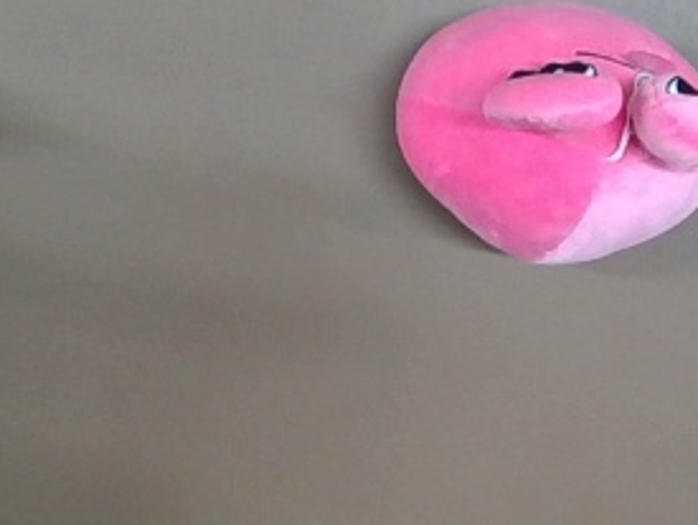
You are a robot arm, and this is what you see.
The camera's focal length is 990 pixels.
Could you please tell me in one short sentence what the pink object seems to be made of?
It seems to be made of soft, plush fabric.
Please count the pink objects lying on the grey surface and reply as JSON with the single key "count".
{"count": 1}
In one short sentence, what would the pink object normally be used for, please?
It is normally used for playing with or cuddling.
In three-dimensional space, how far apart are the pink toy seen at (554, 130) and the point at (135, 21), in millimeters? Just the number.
303
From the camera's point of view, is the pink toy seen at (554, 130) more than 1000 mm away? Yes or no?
no
